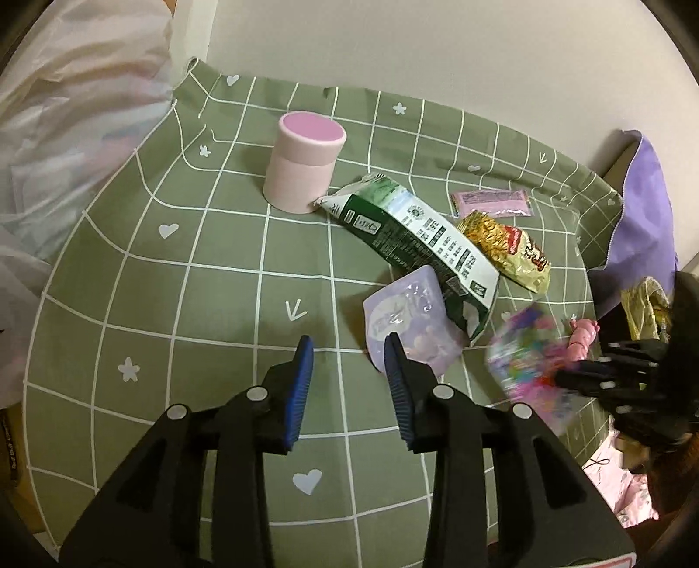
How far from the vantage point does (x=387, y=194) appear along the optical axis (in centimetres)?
20.0

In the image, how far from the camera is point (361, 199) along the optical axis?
0.186 meters

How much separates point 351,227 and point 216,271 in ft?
0.337

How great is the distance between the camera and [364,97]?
0.759 ft

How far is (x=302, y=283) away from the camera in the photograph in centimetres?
16.9

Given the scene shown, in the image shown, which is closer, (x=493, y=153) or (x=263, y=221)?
(x=263, y=221)

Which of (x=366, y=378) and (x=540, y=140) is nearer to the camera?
(x=366, y=378)

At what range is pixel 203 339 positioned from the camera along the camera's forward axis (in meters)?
0.129

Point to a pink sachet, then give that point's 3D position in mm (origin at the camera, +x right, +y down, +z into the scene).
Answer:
(492, 203), at (171, -91, 271)

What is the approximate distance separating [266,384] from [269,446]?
0.083ft

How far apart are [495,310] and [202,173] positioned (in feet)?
0.933

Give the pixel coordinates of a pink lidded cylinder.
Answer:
[304, 160]

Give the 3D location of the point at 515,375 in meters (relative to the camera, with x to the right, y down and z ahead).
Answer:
(0.122, 0.067, 0.157)

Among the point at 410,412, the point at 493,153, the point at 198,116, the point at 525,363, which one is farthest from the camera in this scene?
the point at 493,153

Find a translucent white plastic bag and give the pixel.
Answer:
(66, 131)

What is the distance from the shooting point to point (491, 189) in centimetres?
28.1

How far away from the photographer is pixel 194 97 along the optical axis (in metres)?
0.175

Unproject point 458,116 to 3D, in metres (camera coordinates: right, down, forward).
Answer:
(0.125, -0.183, 0.237)

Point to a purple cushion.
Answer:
(642, 210)

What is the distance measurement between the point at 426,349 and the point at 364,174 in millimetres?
179

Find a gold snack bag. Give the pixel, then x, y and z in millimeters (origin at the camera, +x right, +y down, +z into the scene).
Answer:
(511, 249), at (166, -32, 230)

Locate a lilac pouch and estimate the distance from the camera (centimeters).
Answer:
[415, 323], 17.1 centimeters

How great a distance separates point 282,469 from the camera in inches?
4.22
